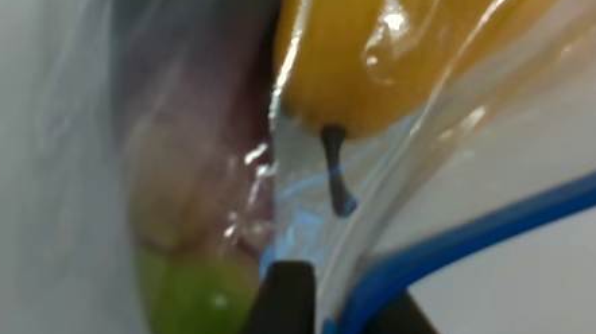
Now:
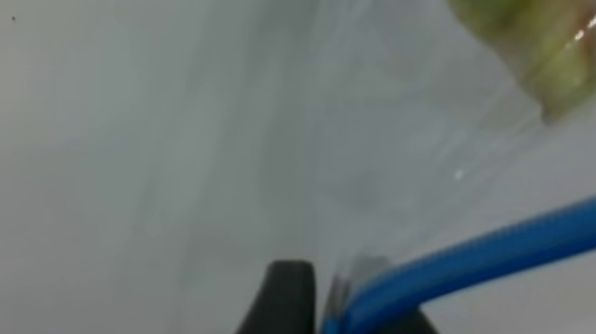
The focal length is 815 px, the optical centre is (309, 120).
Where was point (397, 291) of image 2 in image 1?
on the gripper
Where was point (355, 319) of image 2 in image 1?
on the gripper
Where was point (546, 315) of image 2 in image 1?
out of view
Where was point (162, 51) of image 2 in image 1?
out of view
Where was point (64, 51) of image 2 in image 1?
out of view
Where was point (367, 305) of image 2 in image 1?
on the gripper
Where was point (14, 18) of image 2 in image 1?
out of view
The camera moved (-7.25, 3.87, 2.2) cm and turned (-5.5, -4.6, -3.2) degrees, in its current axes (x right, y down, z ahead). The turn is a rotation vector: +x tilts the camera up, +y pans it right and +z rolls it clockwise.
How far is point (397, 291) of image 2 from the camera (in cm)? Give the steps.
In image 1: it moves with the camera, so can't triangulate
Estimated depth ≈ 10.9 cm
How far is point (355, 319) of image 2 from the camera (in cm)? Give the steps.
In image 1: it moves with the camera, so can't triangulate
Estimated depth ≈ 10.3 cm
